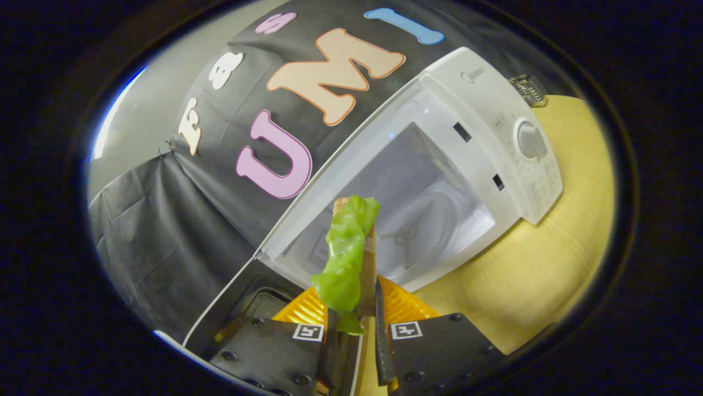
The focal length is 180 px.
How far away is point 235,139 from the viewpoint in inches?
20.26

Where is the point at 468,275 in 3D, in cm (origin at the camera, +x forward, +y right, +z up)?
(20.6, 17.4, -12.5)

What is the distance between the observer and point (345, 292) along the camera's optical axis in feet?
0.293

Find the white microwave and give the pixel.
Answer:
[494,118]

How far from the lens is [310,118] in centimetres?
45.3

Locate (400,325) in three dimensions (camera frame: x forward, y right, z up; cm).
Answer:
(6.1, 2.2, -6.3)

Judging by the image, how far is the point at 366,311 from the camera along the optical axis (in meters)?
0.099

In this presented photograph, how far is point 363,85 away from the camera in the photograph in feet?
1.294

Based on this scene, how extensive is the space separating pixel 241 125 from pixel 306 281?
0.601 meters

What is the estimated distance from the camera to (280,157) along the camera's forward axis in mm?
524

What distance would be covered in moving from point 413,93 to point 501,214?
18.3 cm

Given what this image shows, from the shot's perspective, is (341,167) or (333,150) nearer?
(341,167)

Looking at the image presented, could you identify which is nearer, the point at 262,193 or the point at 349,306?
the point at 349,306

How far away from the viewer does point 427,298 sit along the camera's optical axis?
0.225 metres

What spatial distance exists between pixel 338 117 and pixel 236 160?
419 millimetres

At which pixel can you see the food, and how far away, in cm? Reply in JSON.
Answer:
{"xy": [351, 253], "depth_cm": 10.6}

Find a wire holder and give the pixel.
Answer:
[527,88]

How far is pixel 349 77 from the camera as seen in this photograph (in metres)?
0.384

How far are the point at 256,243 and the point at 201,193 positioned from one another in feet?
1.401

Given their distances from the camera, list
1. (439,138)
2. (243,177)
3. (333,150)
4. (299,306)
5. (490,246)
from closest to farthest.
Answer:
(299,306) < (439,138) < (490,246) < (333,150) < (243,177)
